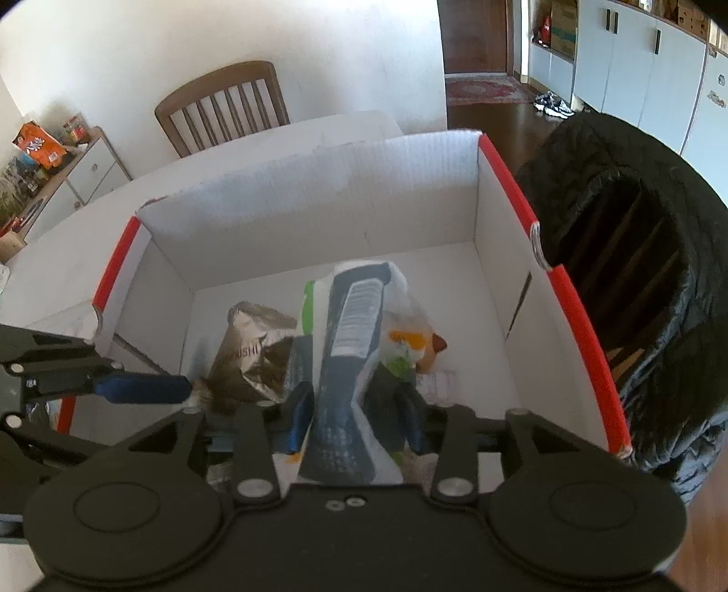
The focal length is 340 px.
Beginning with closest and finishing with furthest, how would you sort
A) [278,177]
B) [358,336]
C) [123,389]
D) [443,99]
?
[358,336] → [123,389] → [278,177] → [443,99]

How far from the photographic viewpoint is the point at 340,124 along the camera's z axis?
1.469ft

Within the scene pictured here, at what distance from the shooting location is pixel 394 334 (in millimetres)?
124

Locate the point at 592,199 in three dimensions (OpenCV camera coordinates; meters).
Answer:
(0.329, -0.156, 0.370)

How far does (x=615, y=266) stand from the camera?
0.433 metres

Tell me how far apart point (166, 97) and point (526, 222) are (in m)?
1.202

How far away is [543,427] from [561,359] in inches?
2.88

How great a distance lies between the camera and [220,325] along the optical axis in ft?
0.913

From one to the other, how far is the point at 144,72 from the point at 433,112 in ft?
3.463

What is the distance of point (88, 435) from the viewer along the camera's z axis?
0.147 meters

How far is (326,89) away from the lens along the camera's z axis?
0.966 m

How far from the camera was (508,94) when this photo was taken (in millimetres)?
1947

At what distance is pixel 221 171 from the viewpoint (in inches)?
17.18

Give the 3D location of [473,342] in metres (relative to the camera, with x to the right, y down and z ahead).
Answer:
(0.083, 0.022, 0.230)

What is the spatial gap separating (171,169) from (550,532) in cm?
64.2

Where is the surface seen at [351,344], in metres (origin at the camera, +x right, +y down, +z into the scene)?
(-0.002, 0.011, 0.116)

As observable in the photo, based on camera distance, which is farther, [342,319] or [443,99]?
[443,99]

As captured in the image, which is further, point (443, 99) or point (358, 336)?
point (443, 99)

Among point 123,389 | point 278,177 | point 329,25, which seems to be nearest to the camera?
point 123,389

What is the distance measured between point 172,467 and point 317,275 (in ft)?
0.786

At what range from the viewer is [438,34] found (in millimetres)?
809

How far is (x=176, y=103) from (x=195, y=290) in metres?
0.974

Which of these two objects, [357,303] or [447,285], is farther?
[447,285]
